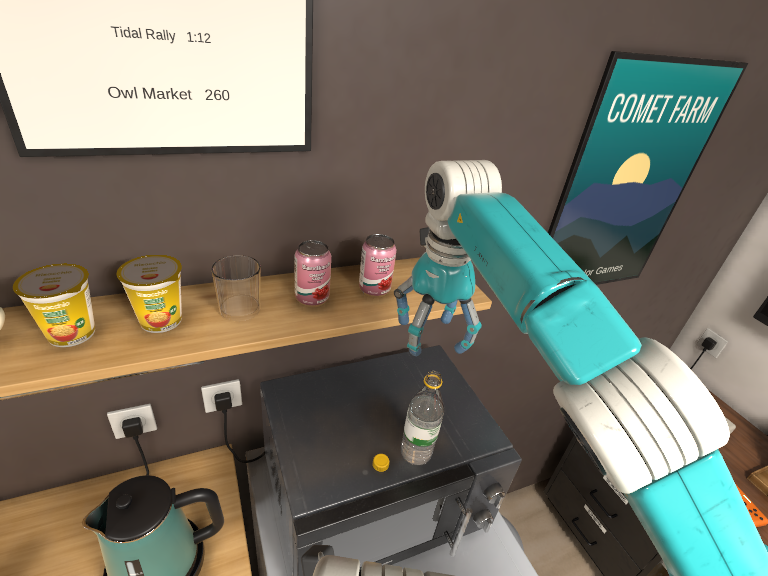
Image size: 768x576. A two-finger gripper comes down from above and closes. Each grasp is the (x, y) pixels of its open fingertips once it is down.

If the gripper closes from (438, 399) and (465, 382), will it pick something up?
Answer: No

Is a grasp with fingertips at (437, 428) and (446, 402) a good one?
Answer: No

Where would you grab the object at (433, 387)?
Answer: [[410, 382], [450, 400]]

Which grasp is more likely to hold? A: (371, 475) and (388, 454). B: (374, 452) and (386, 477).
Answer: B

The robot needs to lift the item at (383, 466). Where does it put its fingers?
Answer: [[377, 452], [384, 476]]

